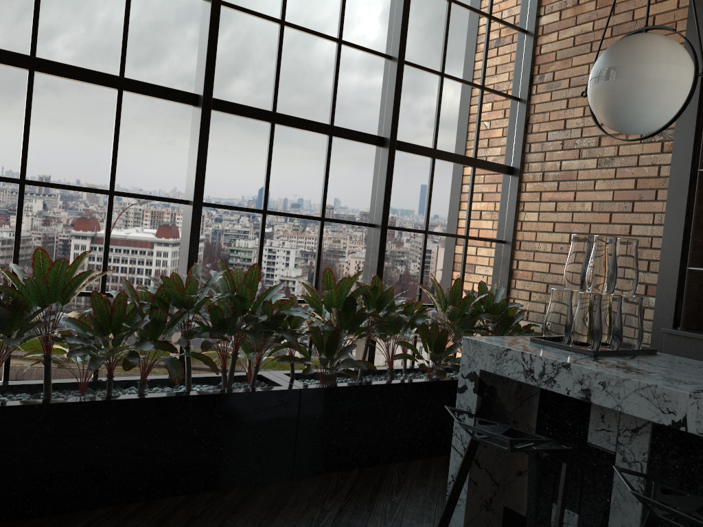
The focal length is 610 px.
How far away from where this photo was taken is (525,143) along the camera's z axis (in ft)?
14.9

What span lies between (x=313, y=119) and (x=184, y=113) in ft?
2.56

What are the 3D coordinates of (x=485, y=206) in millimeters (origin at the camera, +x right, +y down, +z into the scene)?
(986, -416, 4472)

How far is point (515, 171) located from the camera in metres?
4.56

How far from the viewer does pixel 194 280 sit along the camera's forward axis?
8.81 ft

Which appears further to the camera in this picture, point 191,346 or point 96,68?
point 191,346

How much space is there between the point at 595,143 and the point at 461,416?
8.43 ft

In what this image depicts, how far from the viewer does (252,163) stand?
341cm

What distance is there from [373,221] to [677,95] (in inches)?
85.2

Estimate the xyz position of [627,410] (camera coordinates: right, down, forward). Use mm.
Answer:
(772, 411, 1706)

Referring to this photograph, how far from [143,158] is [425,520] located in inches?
86.8

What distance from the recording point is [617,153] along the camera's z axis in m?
3.91

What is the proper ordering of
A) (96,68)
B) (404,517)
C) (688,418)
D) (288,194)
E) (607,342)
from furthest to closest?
(288,194) > (96,68) > (404,517) > (607,342) > (688,418)

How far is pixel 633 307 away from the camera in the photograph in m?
2.25

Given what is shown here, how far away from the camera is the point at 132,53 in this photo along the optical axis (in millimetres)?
3008

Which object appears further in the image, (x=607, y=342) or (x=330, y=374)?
(x=330, y=374)

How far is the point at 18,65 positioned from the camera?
2724mm

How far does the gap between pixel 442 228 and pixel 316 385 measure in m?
1.65

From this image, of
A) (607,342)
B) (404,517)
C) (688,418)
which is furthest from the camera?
(404,517)

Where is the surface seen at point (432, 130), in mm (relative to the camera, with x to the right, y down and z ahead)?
(552, -901, 4129)

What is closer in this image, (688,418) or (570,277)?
(688,418)

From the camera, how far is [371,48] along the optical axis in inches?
149

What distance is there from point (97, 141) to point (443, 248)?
234 cm
